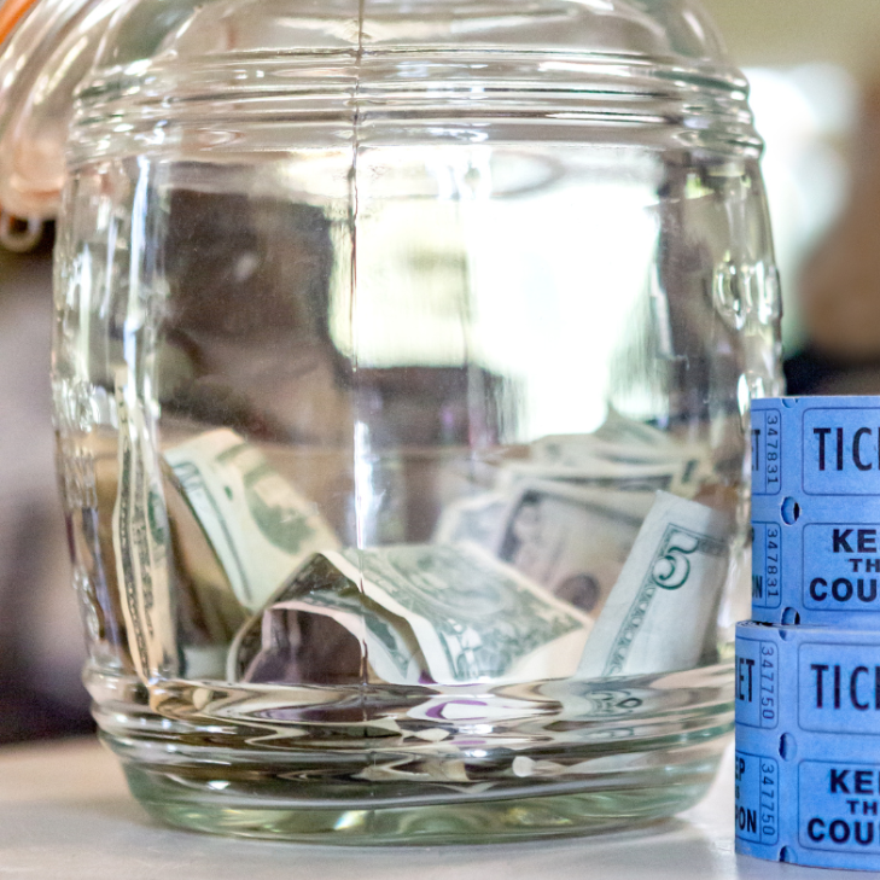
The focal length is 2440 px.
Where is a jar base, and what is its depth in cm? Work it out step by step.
Location: (420, 817)
Endpoints: (153, 813), (707, 788)
Size in the image = √((707 - 153)² + (813 - 788)²) = 555 px
True size ≈ 12.8 cm
Distance = focal length · true size / size in the image = 2440 · 12.8 / 555 = 56.3 cm
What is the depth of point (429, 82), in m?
0.561
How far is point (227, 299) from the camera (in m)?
0.564
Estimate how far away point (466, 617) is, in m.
0.545
